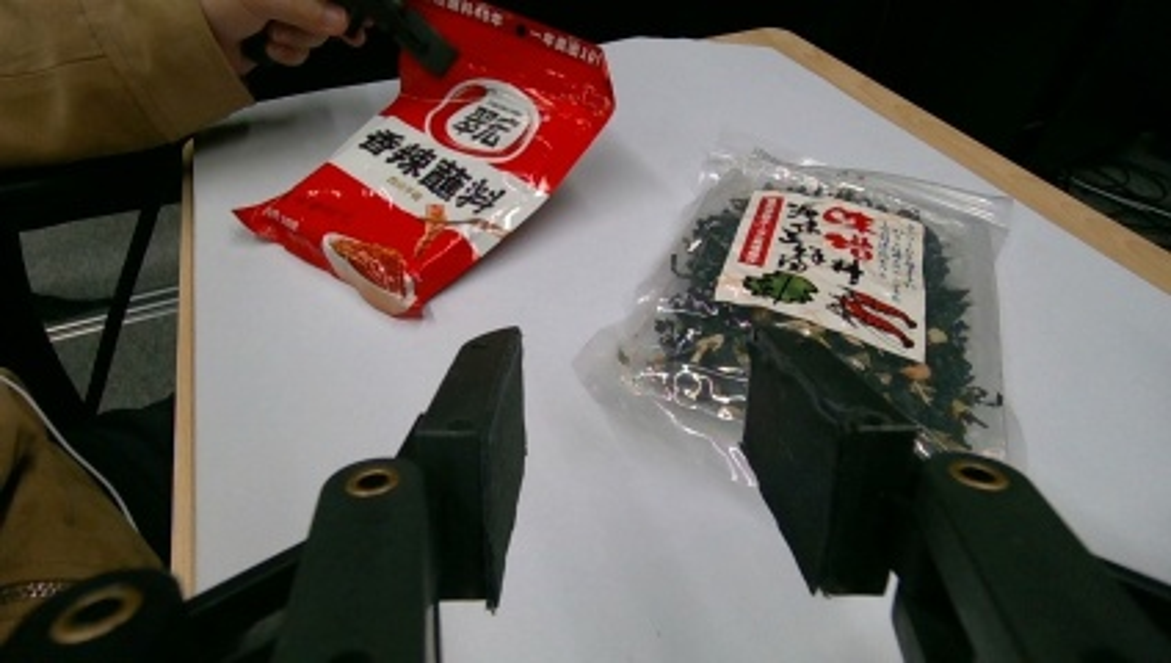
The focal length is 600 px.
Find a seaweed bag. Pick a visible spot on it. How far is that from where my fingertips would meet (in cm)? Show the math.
Where the fingertips would meet: at (631, 378), depth ≈ 11.2 cm
Seaweed bag: at (843, 255), depth ≈ 32.1 cm
Ahead = object depth - fingertip depth = 32.1 - 11.2 = 20.9 cm
Right of the fingertips ≈ 13.1 cm
Down from the fingertips ≈ -5.0 cm
Straight-line distance = sqrt(ahead^2 + right^2 + down^2) = sqrt(20.9^2 + 13.1^2 + (-5.0)^2) = 25.2 cm
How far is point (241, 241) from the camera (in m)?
0.368
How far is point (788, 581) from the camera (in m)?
0.228
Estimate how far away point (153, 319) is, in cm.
125.2
